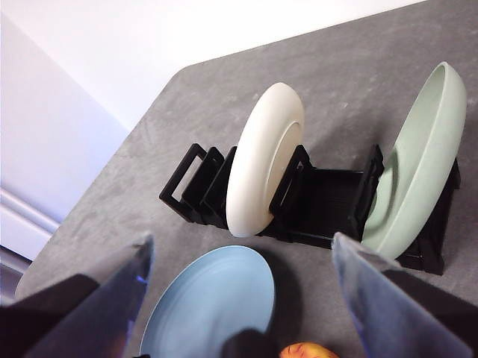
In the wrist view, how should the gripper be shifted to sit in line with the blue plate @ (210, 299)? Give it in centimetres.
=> left: 4.7 and down: 25.3
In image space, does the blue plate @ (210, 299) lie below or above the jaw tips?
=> below
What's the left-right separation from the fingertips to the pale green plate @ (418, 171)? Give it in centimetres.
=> right: 11.9
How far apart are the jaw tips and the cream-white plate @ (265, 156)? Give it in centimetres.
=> 21.7
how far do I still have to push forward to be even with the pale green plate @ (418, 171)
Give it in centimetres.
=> 10.2
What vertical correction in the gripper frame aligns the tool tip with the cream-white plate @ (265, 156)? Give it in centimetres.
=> down: 3.2
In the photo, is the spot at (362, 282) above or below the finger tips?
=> below
